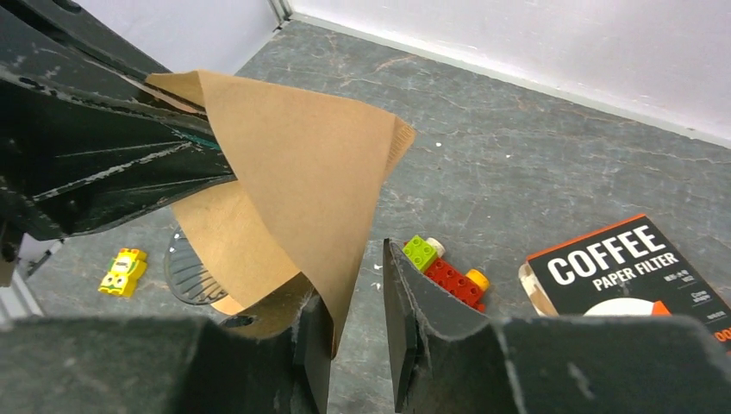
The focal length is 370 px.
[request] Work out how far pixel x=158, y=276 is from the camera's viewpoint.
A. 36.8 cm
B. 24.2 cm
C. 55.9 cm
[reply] C. 55.9 cm
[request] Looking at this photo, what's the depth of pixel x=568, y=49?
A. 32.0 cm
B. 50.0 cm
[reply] B. 50.0 cm
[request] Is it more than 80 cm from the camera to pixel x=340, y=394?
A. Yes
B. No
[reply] B. No
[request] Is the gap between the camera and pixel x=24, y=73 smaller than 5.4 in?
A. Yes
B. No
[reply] A. Yes
